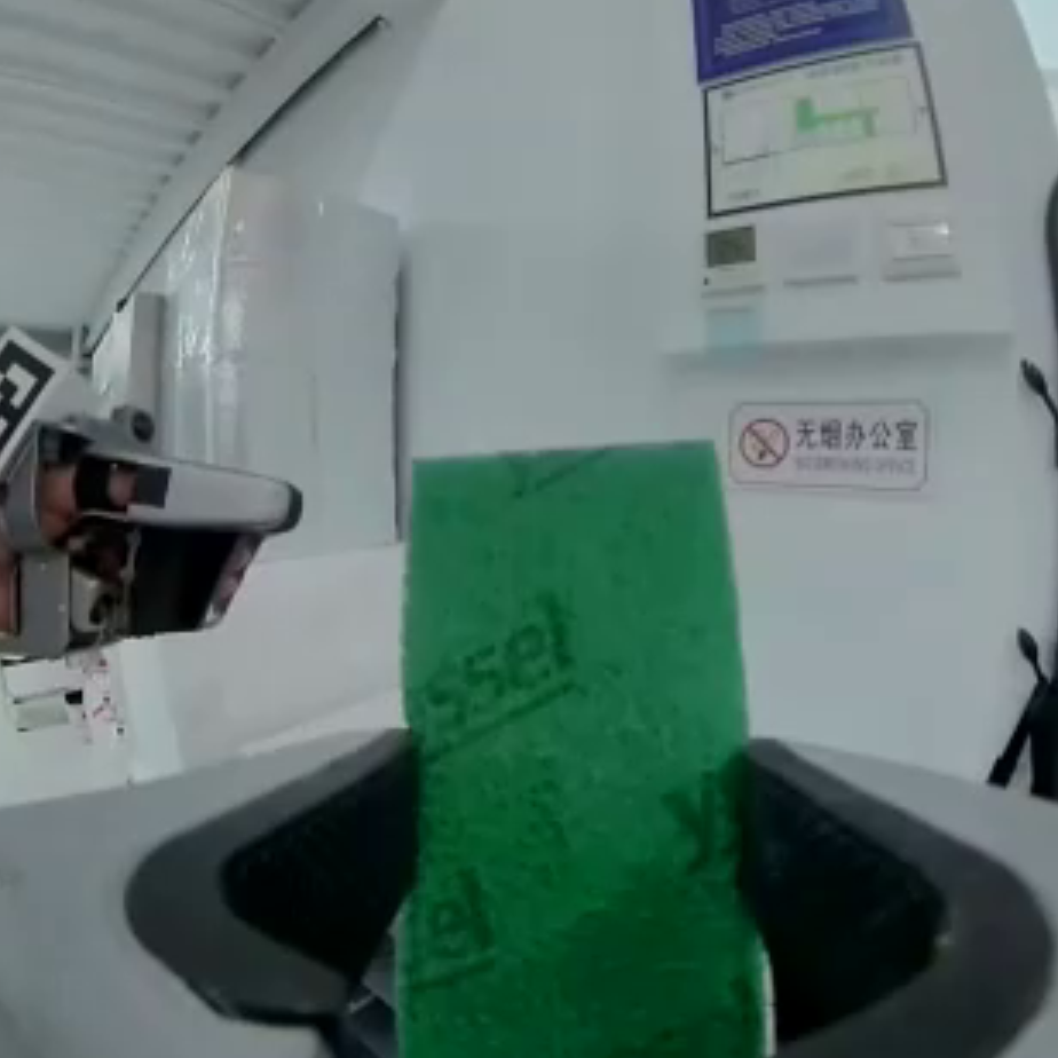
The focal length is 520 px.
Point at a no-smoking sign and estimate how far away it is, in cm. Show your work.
Location: (822, 444)
Endpoints: (829, 403), (829, 489)
Span in pixels = 489 - 403 = 86 px
Real span ≈ 10.9 cm
Depth = focal length * real span / span in pixels = 520 * 10.9 / 86 = 65.9 cm
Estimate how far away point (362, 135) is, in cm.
121.6
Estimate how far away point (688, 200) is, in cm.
67.0
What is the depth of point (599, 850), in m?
0.084
